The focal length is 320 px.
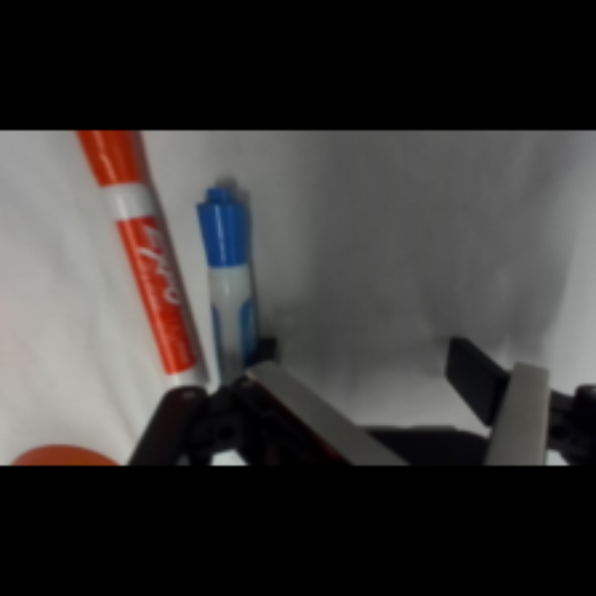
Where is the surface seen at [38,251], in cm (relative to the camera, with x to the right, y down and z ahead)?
(-10.8, -2.1, 13.4)

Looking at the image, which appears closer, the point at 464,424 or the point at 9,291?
the point at 9,291

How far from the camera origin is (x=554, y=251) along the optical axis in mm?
136

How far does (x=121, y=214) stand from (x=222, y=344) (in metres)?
0.060

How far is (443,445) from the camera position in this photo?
8.3 cm

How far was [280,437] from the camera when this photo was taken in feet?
0.299

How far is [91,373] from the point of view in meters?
0.151

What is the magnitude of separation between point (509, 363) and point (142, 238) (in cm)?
16.9

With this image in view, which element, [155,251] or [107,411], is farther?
[107,411]

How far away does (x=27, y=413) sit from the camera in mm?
157

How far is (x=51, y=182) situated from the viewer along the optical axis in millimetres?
125

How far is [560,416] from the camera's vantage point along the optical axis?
0.101m

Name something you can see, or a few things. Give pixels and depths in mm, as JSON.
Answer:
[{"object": "red pen", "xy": [145, 254], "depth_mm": 120}, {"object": "worktop", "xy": [400, 240], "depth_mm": 135}]

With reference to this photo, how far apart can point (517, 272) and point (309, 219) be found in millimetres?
93

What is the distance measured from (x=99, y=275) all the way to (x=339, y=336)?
10.7cm

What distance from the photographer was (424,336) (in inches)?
5.82

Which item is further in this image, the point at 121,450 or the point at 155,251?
the point at 121,450

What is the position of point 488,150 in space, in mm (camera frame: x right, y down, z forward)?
(73, -59, 124)
